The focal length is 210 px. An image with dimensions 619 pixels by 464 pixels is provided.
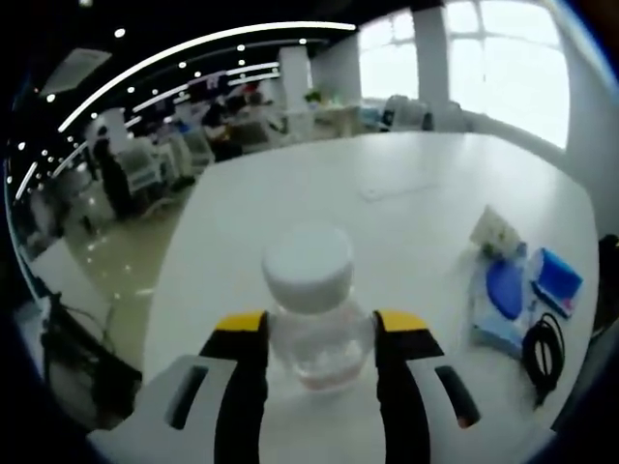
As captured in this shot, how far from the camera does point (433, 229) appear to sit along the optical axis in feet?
1.10

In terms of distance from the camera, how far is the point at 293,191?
0.50 m

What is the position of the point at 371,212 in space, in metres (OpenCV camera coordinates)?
(0.106, -0.030, 0.397)

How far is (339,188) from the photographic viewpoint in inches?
19.28

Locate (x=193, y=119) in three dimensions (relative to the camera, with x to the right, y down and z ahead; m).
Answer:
(-1.827, -1.586, 2.311)

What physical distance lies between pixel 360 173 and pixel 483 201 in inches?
13.88

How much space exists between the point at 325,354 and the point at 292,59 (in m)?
5.90

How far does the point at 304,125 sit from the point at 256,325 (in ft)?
10.20

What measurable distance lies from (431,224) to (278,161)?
22.28 inches

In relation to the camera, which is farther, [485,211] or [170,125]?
[170,125]

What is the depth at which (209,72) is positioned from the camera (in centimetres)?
362.1

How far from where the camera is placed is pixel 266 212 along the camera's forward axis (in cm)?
43.2

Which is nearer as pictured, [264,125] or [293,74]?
[264,125]

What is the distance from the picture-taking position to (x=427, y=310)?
0.21 metres

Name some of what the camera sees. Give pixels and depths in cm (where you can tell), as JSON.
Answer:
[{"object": "clear packet", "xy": [504, 290]}, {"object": "blue tissue pack", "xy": [556, 278]}, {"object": "white counter", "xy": [387, 213], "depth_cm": 38.9}, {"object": "clear bottle", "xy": [311, 309]}, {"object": "crumpled paper cup", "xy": [496, 232]}, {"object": "coiled black cable", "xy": [544, 348]}]

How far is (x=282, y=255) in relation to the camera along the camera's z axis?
0.220 feet

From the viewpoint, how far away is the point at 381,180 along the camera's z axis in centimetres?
51.4

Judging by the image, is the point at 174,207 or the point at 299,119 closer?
the point at 174,207
